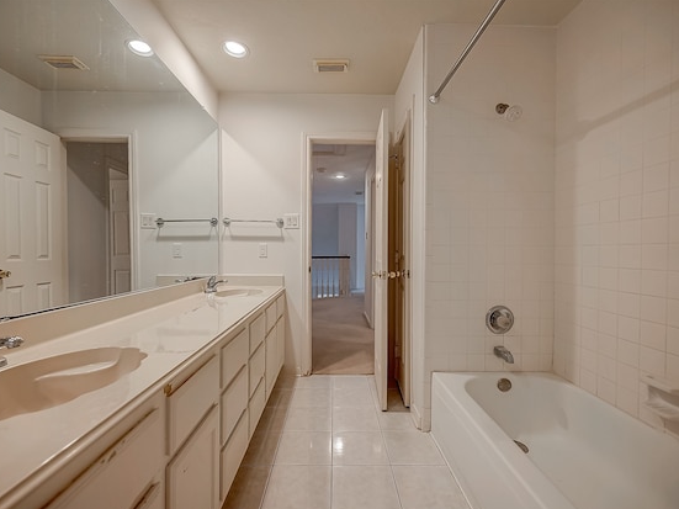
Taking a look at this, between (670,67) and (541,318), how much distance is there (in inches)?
49.1

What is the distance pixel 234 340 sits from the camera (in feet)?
4.10

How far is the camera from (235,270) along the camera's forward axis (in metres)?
2.52

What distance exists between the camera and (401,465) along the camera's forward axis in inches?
58.7

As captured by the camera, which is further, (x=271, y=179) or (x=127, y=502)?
(x=271, y=179)

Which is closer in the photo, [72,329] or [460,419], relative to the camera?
[72,329]

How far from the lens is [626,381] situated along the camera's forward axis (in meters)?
1.32

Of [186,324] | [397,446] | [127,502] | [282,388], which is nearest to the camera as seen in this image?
[127,502]

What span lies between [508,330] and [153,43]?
8.28 feet

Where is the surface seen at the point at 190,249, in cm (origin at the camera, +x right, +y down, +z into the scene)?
(-106, -3, 210)

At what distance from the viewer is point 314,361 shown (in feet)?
9.41

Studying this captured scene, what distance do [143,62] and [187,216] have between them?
2.98ft

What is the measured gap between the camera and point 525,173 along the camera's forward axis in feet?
5.69

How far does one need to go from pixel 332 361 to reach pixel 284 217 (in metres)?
1.46

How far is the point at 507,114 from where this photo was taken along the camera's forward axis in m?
1.56

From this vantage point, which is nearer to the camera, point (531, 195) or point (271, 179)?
point (531, 195)

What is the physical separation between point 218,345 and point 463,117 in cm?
174

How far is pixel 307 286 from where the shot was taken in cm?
254

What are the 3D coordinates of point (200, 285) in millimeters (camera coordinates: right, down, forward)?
(-1042, 231, 2195)

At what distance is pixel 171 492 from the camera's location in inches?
30.0

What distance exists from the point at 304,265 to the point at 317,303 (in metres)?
3.46

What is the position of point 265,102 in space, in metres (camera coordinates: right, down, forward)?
(-0.63, -1.28, 2.50)

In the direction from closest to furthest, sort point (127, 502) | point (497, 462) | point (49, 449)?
1. point (49, 449)
2. point (127, 502)
3. point (497, 462)
